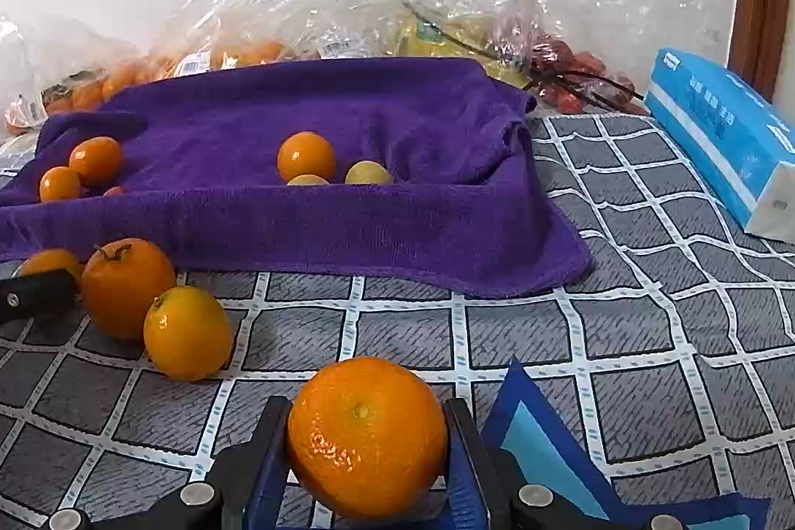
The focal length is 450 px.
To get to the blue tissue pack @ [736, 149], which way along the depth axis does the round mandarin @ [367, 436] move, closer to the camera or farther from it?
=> farther
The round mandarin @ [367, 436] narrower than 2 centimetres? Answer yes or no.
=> No.
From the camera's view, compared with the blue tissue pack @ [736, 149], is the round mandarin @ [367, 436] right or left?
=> left
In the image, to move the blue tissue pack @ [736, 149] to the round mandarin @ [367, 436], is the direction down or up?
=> down
